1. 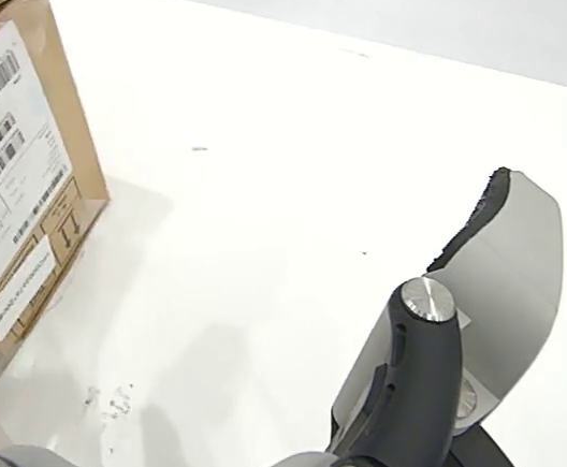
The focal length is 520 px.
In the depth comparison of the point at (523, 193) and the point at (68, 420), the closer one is the point at (523, 193).
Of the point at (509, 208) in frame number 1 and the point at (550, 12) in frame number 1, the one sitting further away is the point at (550, 12) in frame number 1.
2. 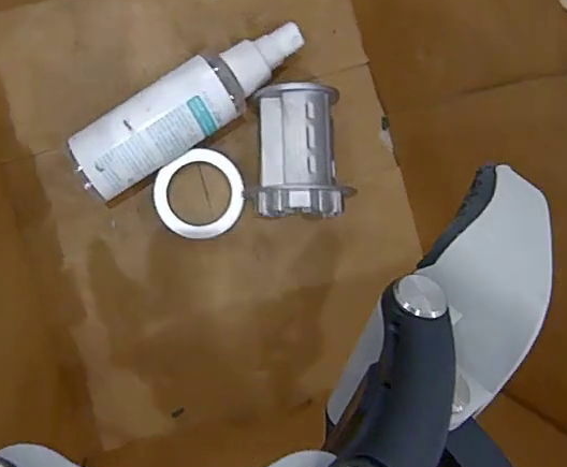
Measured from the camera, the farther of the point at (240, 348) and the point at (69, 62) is the point at (240, 348).
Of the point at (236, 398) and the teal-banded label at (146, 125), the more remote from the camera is the point at (236, 398).
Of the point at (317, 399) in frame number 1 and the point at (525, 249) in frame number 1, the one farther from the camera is the point at (317, 399) in frame number 1.
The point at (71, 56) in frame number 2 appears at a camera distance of 26.5 cm.
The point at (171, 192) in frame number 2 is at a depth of 28.5 cm.
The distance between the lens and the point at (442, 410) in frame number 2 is 7.9 cm.
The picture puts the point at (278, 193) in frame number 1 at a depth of 32.7 cm.
